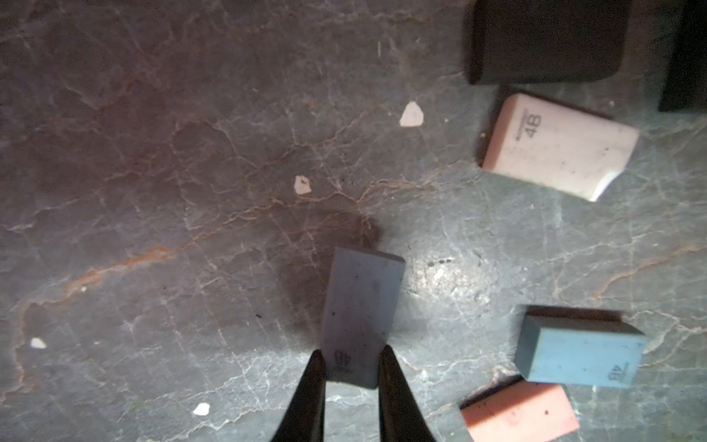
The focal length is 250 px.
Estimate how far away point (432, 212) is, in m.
0.100
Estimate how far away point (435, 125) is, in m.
0.093
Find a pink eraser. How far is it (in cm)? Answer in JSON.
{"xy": [528, 413], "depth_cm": 10.8}
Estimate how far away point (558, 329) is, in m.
0.100
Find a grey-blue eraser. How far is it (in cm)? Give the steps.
Position in the image: (583, 352)
Edge pixels: (577, 384), (582, 320)
Span in pixels = sqrt((582 - 577)**2 + (384 - 320)**2) = 64 px
Physical span ~ 2.6 cm
Depth = focal length * physical span / span in pixels = 250 * 2.6 / 64 = 10.2 cm
